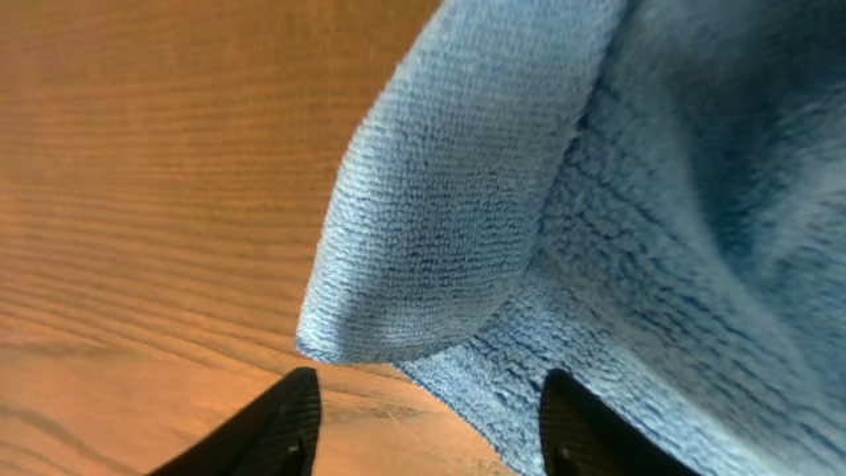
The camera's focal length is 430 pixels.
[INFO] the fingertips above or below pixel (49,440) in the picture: above
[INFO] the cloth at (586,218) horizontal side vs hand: right
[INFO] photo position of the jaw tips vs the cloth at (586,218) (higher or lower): lower
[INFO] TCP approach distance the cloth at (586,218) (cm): 2
